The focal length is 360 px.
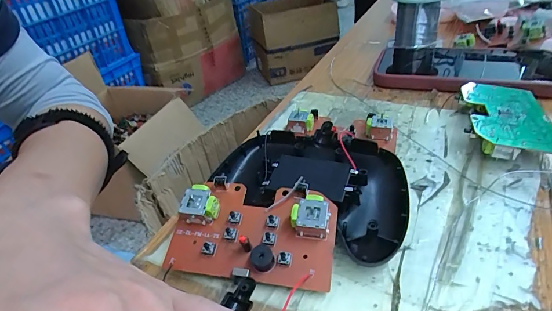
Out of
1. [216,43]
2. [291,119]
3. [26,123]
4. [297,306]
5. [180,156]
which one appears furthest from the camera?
[216,43]

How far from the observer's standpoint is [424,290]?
176 mm

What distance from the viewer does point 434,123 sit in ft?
0.975

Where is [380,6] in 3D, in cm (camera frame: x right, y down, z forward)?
(18.4, -26.2, 62.4)

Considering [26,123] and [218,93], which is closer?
[26,123]

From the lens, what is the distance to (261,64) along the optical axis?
2.135m

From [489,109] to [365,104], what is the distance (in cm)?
10.1

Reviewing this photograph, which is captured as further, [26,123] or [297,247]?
[26,123]

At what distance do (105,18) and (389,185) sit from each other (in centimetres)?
149.1

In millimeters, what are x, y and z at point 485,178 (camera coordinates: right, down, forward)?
(137, 15, 234)

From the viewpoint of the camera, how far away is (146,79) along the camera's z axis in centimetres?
171.8

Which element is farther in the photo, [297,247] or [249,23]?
[249,23]

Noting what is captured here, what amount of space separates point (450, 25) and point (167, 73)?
1.482 metres

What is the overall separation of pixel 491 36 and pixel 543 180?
23.5 centimetres

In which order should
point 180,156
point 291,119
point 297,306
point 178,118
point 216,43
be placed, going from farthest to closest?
point 216,43 > point 178,118 > point 180,156 > point 291,119 > point 297,306

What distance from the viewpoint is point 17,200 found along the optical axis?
5.90 inches

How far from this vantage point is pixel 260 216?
0.674 ft

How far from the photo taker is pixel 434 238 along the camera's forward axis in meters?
0.201

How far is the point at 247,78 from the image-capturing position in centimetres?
228.9

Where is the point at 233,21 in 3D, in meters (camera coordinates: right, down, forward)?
(-0.244, -0.764, 2.031)

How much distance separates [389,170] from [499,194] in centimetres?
6.8

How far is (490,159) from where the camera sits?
247 mm

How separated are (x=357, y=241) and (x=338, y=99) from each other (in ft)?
0.593
